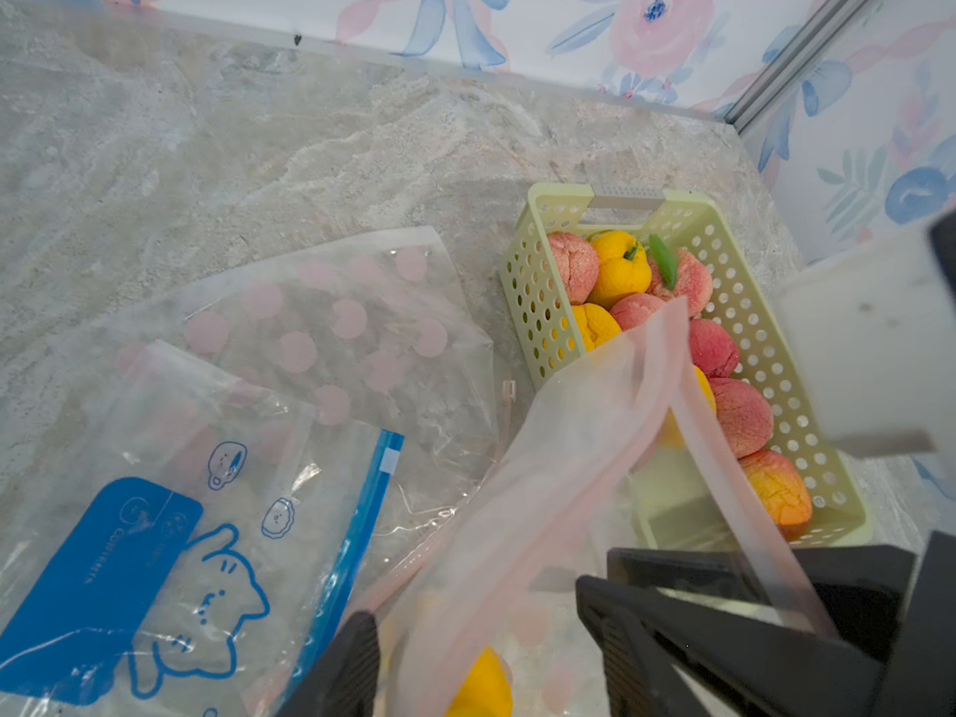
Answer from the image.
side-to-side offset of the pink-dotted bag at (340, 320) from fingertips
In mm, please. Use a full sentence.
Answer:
To be in line with the pink-dotted bag at (340, 320), the fingertips should slide 109 millimetres to the left.
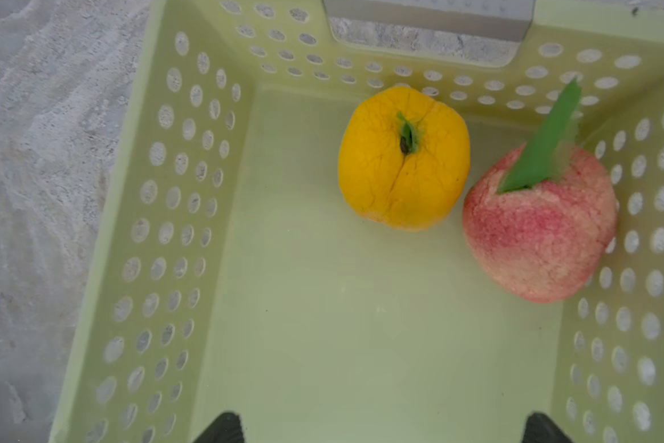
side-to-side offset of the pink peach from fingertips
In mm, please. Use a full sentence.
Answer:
To be in line with the pink peach, the fingertips should slide 62 millimetres to the right.
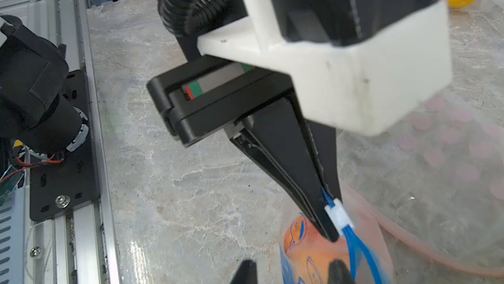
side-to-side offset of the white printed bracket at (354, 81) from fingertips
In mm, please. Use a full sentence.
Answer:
To be in line with the white printed bracket at (354, 81), the fingertips should slide 11 millimetres to the right.
